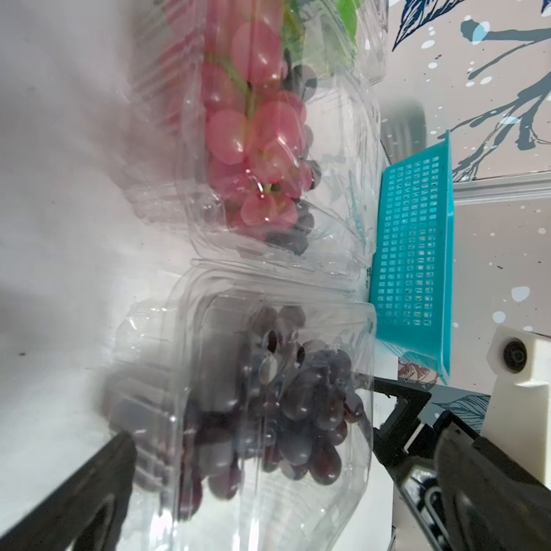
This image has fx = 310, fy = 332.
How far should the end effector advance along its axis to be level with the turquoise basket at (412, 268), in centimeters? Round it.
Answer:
34 cm.
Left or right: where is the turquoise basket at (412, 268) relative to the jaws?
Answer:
Right.
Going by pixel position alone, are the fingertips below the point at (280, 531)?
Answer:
No.
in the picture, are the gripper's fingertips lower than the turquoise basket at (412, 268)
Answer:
Yes.
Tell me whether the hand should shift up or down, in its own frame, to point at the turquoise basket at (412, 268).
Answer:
Down.
